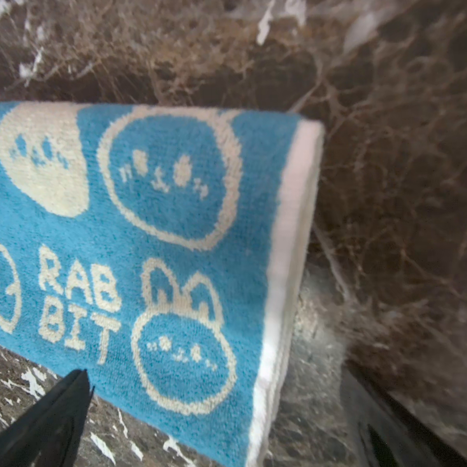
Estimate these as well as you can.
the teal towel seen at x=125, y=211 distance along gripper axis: 2.6 centimeters.
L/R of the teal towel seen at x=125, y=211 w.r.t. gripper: Left.
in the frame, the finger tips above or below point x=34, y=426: Above.
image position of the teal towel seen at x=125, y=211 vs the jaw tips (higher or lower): Higher.
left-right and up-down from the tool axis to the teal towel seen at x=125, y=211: Left 3.0 centimeters and up 5.2 centimeters.
